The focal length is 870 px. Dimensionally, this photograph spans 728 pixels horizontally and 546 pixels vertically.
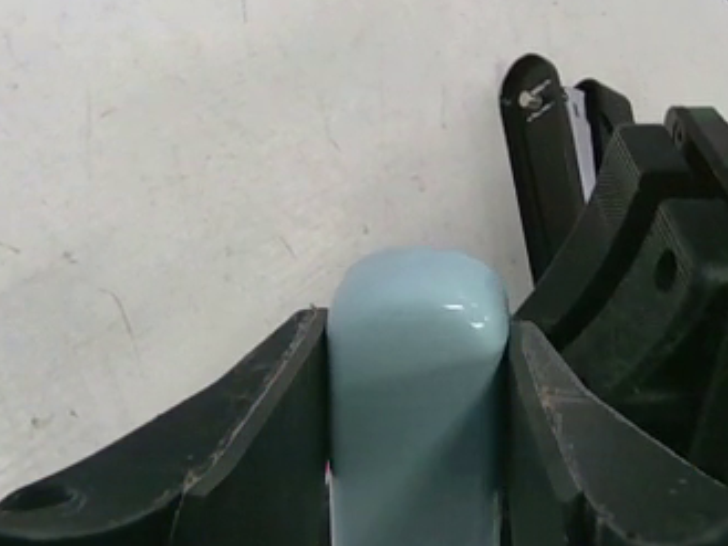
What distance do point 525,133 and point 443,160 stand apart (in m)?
0.044

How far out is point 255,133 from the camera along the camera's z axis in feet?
1.160

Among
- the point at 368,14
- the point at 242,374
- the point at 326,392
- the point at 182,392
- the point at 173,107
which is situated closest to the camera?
the point at 242,374

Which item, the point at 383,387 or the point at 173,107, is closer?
the point at 383,387

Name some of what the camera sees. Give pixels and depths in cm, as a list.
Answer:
- pale blue stapler (417,494): 13.5 cm

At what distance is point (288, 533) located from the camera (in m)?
0.117

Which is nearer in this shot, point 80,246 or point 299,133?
point 80,246

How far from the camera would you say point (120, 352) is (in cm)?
30.4

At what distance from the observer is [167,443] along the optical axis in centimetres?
9.2

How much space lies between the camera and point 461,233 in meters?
0.380

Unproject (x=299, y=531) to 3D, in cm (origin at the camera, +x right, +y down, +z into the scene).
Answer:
(-0.9, 3.6, 12.4)

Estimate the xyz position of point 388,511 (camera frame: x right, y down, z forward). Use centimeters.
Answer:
(0.4, 3.7, 13.7)

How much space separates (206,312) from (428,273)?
204 millimetres

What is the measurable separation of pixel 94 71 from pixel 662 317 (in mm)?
255

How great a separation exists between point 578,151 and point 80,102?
21.5 cm

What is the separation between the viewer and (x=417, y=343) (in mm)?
125

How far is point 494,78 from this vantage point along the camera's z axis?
0.419m

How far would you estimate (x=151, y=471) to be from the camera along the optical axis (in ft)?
0.276
